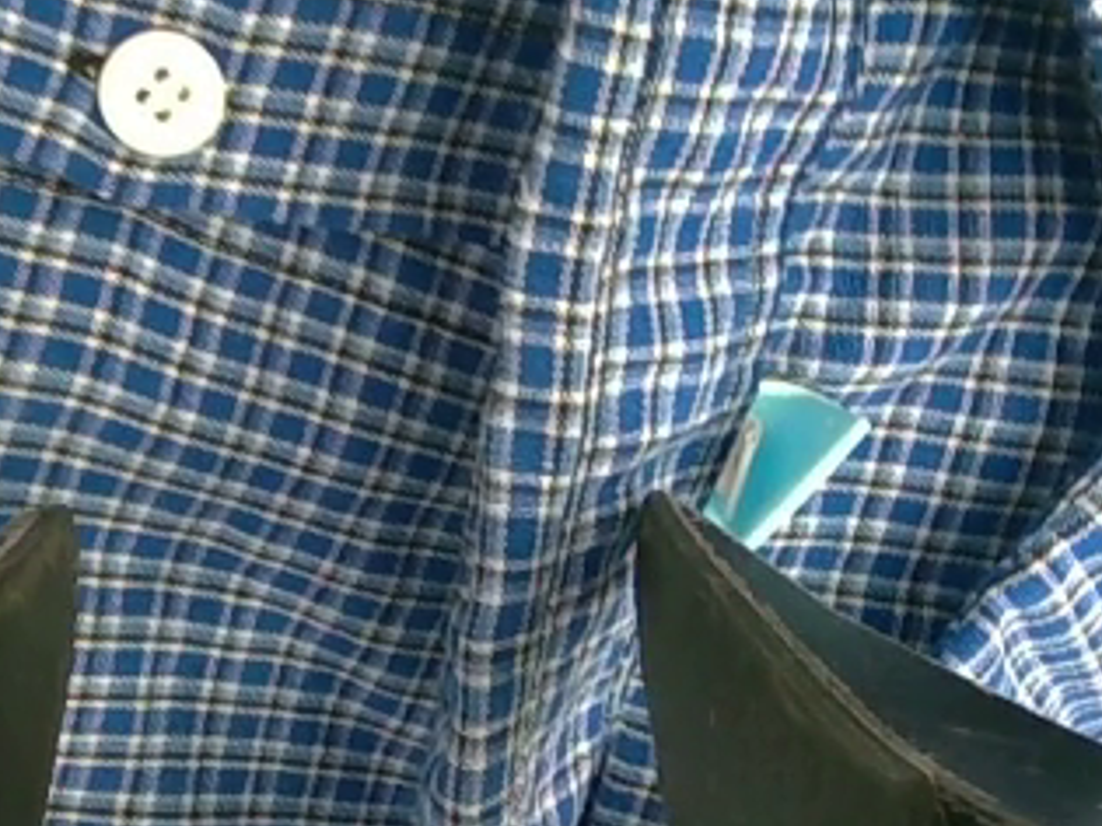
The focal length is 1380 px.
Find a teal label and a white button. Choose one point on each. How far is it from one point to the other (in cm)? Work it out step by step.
Teal label: pixel (795, 460), depth ≈ 15.2 cm
White button: pixel (155, 89), depth ≈ 13.8 cm
Offset across the image ≈ 7.9 cm
Depth offset = 15.2 − 13.8 = 1.4 cm
Total distance = √(offset across the image² + depth offset²) = √(7.9² + 1.4²) = 8.0 cm
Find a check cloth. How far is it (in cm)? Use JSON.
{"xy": [274, 47], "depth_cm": 13.9}
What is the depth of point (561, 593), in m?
0.144
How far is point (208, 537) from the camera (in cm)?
16.2
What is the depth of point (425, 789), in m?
0.165
